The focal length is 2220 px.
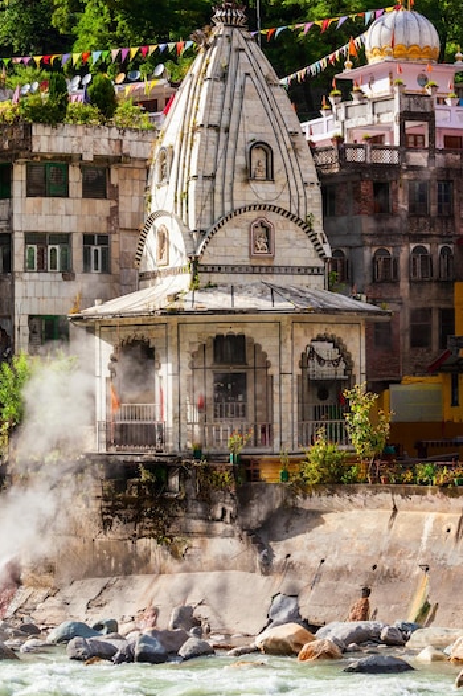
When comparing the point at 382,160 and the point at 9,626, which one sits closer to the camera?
the point at 9,626

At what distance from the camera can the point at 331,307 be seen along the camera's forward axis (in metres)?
59.9

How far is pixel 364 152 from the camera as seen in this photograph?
7208cm

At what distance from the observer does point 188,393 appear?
197 feet

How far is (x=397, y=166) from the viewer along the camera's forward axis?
7195cm

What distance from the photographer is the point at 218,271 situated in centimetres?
6133

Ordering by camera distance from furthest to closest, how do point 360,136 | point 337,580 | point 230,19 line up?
point 360,136 → point 230,19 → point 337,580

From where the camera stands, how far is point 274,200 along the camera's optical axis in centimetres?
6216

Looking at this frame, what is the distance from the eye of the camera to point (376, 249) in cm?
7160

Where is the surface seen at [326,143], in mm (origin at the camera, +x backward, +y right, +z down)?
(-79380, 3384, -7313)

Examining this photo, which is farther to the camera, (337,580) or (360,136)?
(360,136)

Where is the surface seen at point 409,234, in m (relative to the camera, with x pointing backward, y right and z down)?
(-71.91, 5.77, -3.66)

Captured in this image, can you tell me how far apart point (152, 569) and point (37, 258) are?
14.1m

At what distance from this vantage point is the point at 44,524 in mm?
60353

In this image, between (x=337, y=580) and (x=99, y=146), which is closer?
(x=337, y=580)

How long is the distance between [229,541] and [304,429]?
5.00 meters

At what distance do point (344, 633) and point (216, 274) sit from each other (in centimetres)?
1390

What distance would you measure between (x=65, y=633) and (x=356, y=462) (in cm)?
925

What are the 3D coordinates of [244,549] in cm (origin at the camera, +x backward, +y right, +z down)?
(-5608, 32, 509)

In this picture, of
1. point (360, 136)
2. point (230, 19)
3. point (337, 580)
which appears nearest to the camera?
point (337, 580)

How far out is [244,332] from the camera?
60124mm

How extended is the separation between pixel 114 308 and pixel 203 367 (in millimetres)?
2961

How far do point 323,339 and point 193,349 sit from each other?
3.76 meters
